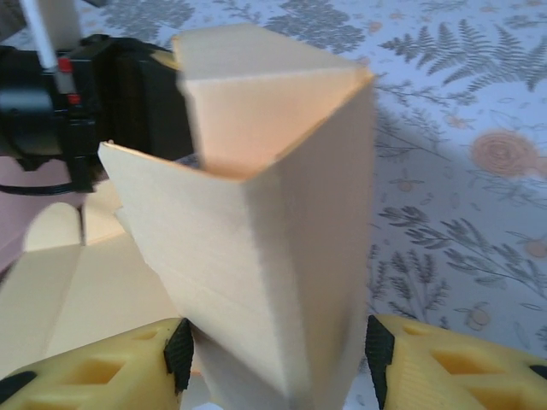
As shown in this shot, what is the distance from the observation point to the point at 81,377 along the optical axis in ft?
0.216

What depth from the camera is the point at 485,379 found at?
59mm

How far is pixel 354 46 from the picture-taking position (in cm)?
34.1

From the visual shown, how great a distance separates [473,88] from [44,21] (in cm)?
30.8

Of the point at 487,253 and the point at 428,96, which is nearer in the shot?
the point at 487,253

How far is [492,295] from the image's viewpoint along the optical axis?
200 millimetres

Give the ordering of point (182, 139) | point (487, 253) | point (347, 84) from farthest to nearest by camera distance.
point (487, 253) > point (182, 139) > point (347, 84)

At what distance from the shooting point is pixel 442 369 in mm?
62

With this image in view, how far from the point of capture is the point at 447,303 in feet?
0.662

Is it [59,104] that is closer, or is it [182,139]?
[59,104]

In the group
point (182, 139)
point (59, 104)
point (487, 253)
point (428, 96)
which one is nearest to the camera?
point (59, 104)

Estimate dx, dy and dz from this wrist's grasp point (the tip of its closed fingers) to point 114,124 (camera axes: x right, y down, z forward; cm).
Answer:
(-8.8, -7.9, 8.5)

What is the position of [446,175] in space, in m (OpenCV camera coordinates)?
(0.127, -0.022, 0.247)

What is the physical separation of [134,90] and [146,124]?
18mm

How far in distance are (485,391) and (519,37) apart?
1.207 ft

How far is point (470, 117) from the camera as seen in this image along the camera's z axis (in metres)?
0.271

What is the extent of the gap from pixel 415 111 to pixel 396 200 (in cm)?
9.2

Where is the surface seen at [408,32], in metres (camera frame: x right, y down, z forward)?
(0.136, -0.176, 0.338)

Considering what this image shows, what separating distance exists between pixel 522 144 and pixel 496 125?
0.98 inches

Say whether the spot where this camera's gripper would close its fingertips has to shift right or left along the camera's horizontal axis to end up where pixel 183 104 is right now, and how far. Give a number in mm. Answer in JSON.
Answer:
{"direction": "left", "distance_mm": 51}

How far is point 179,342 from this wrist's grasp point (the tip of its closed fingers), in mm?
27

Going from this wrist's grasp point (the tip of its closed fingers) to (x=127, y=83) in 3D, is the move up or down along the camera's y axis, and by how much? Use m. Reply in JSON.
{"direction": "up", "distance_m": 0.099}

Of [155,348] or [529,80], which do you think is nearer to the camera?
[155,348]

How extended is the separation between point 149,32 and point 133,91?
309 mm

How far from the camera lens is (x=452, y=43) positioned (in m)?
0.319

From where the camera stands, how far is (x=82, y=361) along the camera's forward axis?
0.067 metres

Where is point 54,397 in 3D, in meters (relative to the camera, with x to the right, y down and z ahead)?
(-0.038, 0.033, 0.056)
